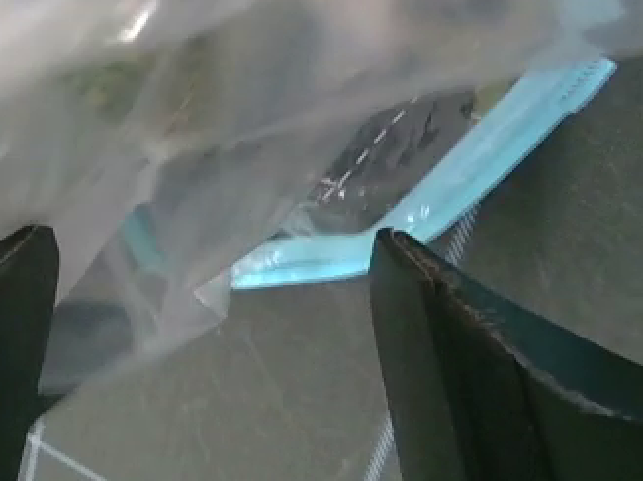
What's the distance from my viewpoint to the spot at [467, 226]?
Around 19.8 cm.
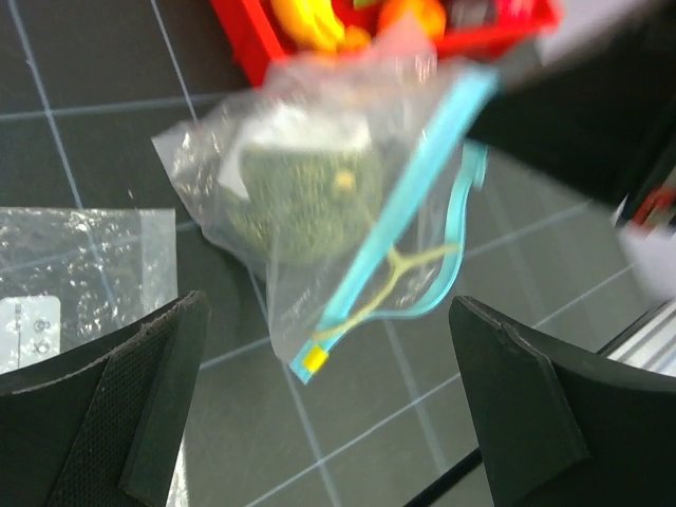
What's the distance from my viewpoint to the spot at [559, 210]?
Around 56.1 cm.
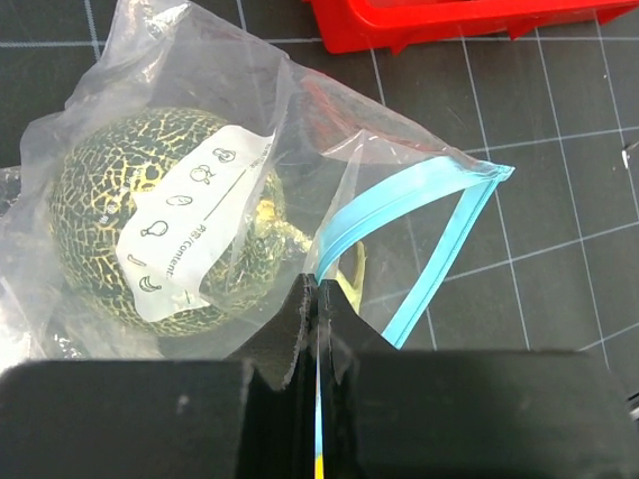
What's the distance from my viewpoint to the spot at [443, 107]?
Around 39.8 cm.
